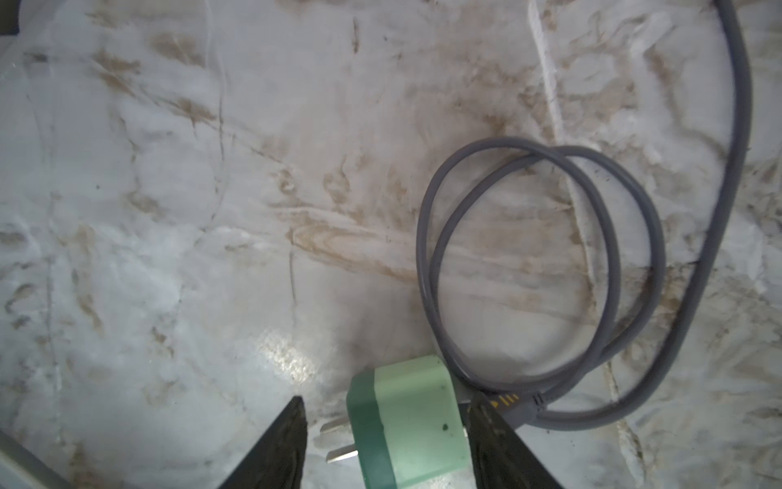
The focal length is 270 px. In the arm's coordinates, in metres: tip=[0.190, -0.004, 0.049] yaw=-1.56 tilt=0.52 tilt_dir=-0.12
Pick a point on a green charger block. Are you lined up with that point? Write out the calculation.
Green charger block: at (403, 410)
Spot straight below the gripper: (384, 396)
Gap right in the picture ≈ 0.007 m
Gap up in the picture ≈ -0.005 m
Picture right, in the arm's axes = (cos(yaw), sin(yaw)) = (cos(-1.56), sin(-1.56)) = (0.011, -1.000)
Picture up, in the arm's axes = (-sin(yaw), cos(yaw)) = (1.000, 0.011)
Move = gap right × picture right + gap up × picture up = 0.007 × (0.011, -1.000) + (-0.005) × (1.000, 0.011) = (-0.005, -0.007) m
Target = tip + move = (0.190, -0.004) + (-0.005, -0.007) = (0.185, -0.011) m
Distance to move = √((-0.005)² + (-0.007)²) = 0.009 m
Lined up (within 0.02 m)? 0.009 < 0.02, so yes
